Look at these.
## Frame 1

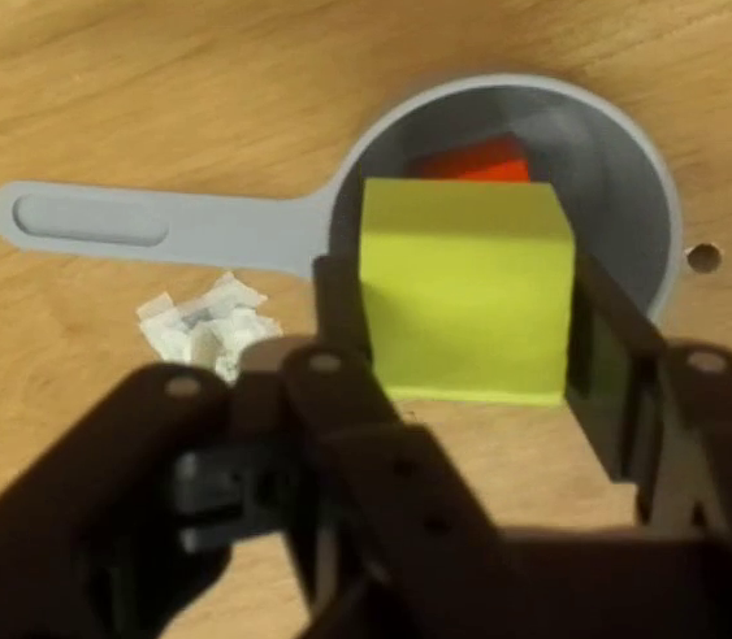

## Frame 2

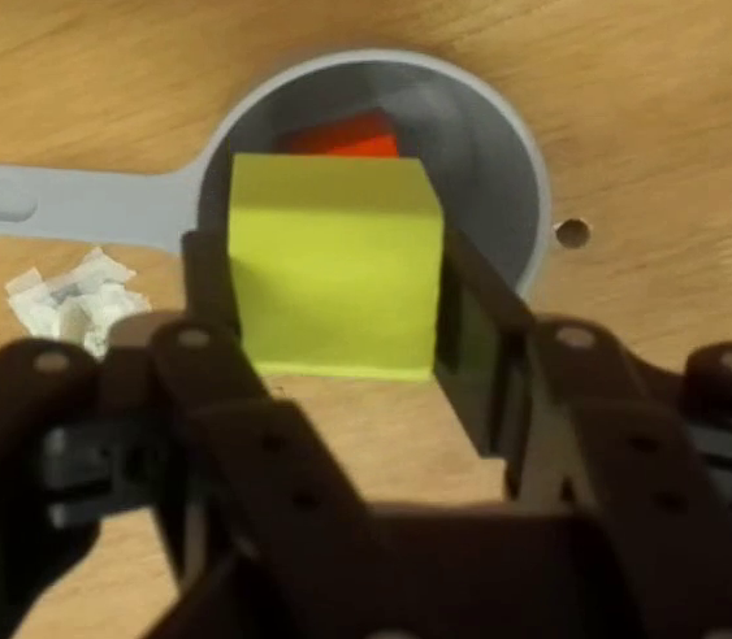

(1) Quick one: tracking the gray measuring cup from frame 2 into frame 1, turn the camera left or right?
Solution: Right
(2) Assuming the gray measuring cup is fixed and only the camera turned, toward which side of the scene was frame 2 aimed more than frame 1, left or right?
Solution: Right
